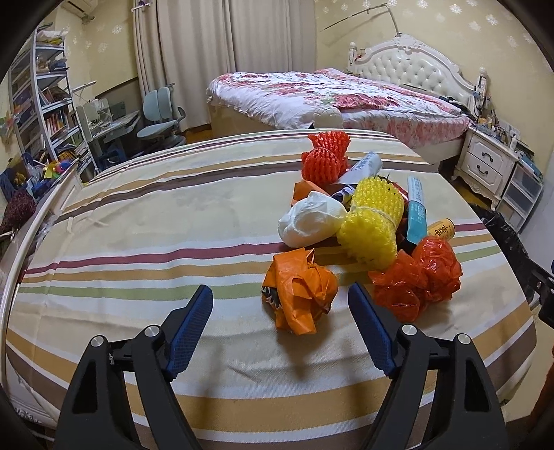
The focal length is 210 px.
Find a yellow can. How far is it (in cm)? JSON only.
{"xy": [441, 228], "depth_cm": 15.8}
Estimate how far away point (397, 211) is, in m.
0.151
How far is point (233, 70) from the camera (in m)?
2.074
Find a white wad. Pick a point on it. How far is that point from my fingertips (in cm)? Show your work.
Where the fingertips would meet: at (279, 288), depth ~ 13.1 cm
White wad: at (311, 219), depth ~ 15.5 cm
Forward = object depth - fingertip depth = 15.5 - 13.1 = 2.4 cm
Right of the fingertips ~ 2.4 cm
Down from the fingertips ~ -4.4 cm
Straight-line distance = sqrt(forward**2 + right**2 + down**2) = sqrt(2.4**2 + 2.4**2 + (-4.4)**2) = 5.6 cm
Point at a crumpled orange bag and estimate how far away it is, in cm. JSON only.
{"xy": [299, 297], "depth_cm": 11.3}
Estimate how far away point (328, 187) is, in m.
0.224
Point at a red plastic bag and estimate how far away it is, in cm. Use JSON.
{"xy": [422, 280], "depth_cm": 11.0}
